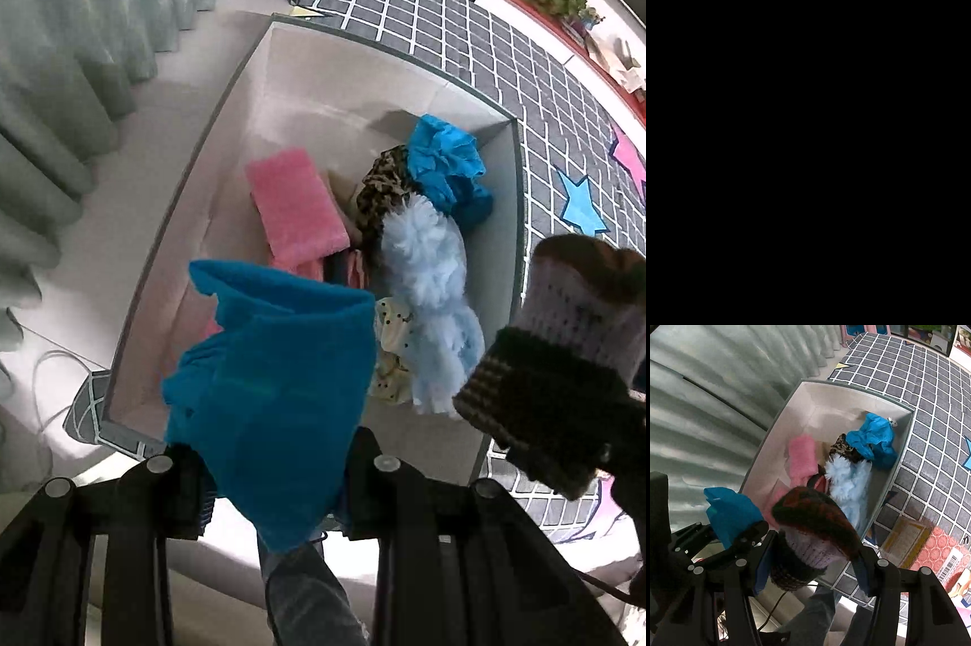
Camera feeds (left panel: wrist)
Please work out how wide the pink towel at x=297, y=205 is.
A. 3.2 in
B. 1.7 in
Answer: B. 1.7 in
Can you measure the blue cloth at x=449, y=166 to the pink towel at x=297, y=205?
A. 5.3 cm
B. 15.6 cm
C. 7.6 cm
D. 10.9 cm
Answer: D. 10.9 cm
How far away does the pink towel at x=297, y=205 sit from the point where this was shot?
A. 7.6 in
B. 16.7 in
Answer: A. 7.6 in
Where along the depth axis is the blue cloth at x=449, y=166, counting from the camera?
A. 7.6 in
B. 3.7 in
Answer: A. 7.6 in
